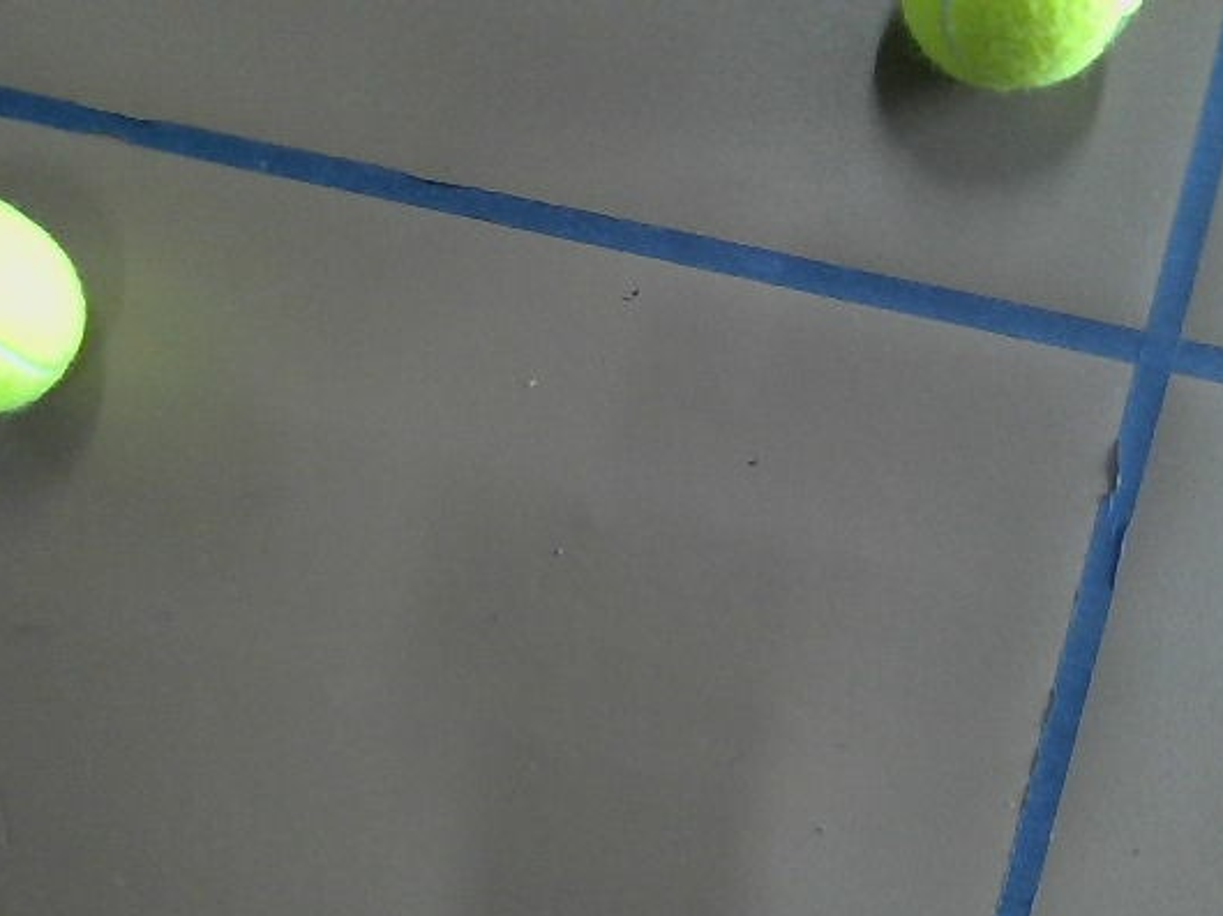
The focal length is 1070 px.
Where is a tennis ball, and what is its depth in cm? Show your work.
Location: (21, 305)
Edge pixels: (21, 215), (21, 404)
Apparent span = 404 - 215 = 189 px
Real span ≈ 5.6 cm
Depth = focal length · real span / apparent span = 1070 · 5.6 / 189 = 31.7 cm
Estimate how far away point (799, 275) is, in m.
0.330
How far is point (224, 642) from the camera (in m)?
0.350
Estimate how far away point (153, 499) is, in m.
0.353
